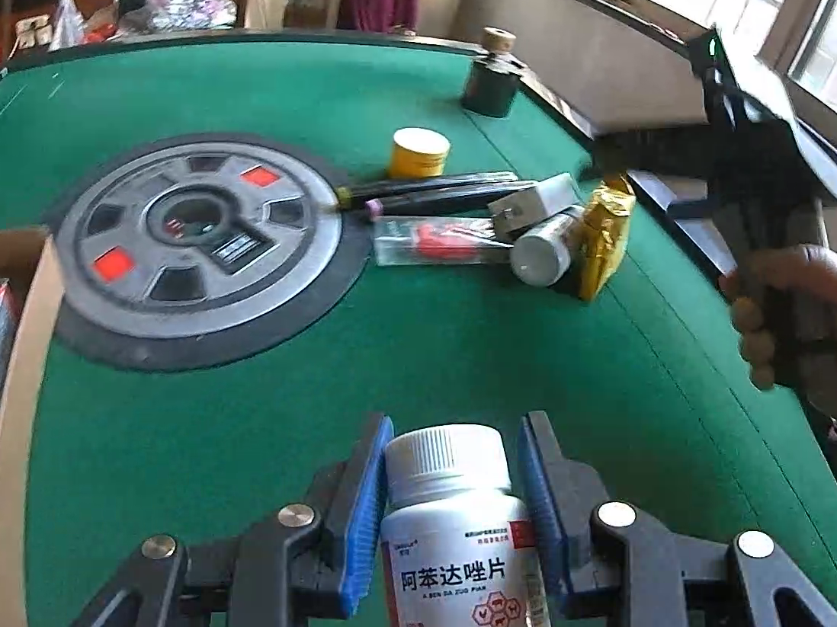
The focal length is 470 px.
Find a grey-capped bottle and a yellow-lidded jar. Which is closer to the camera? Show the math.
Grey-capped bottle: pixel (543, 252), depth ≈ 27.6 cm
Yellow-lidded jar: pixel (420, 153), depth ≈ 31.9 cm
Depths: 27.6 < 31.9
Closer to the camera: grey-capped bottle
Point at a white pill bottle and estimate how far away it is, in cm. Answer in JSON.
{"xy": [462, 553], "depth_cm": 7.7}
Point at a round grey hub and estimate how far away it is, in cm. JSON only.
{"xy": [195, 241], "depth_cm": 24.3}
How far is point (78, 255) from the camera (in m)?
0.210
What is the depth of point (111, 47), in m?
0.418
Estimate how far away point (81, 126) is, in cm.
29.7
